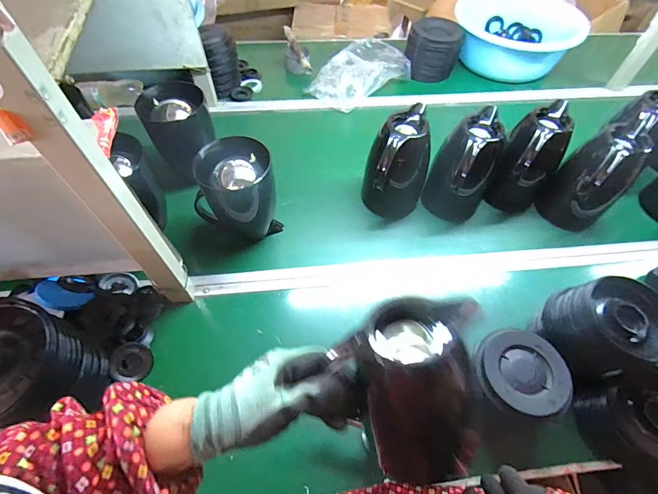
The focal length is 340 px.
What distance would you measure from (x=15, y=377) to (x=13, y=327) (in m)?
0.059

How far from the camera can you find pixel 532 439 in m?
0.500

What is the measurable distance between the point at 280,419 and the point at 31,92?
0.347 meters

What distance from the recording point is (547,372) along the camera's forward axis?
18.20 inches

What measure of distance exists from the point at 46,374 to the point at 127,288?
0.772 ft

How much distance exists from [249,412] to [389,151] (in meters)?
0.471

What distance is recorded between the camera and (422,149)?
25.58 inches

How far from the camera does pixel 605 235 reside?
914mm

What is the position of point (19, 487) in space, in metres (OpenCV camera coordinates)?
(-0.225, 0.174, 0.248)

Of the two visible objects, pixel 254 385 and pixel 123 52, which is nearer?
pixel 254 385

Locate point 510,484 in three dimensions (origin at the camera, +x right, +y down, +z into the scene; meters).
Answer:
(0.182, 0.238, 0.343)

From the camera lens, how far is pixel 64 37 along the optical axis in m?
0.487

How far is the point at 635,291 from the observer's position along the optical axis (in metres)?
0.504

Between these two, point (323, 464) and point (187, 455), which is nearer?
point (187, 455)

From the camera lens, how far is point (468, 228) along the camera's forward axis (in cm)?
75.0

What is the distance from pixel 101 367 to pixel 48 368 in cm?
11.3

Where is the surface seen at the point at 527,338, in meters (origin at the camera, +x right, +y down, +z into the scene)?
(0.277, 0.127, 0.478)

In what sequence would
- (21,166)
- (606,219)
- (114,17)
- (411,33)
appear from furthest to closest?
(411,33), (606,219), (114,17), (21,166)

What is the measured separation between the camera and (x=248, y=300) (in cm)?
65.0

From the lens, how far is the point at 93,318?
566mm

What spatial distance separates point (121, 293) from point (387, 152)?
0.536 meters

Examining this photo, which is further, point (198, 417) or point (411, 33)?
point (411, 33)

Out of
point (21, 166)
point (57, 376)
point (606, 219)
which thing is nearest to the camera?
point (21, 166)
